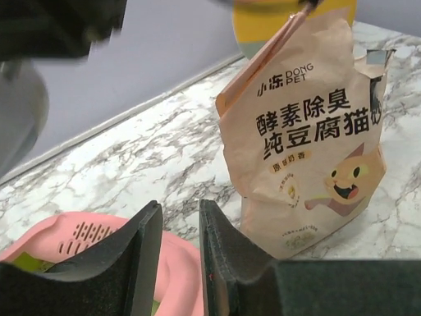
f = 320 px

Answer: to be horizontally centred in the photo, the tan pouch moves left.
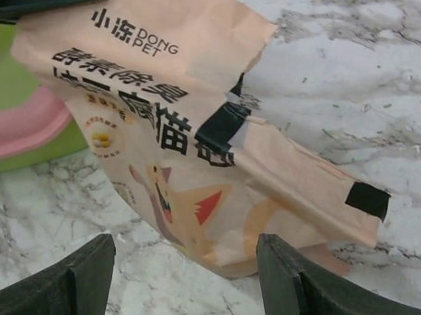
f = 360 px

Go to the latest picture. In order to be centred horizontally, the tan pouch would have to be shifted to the right.
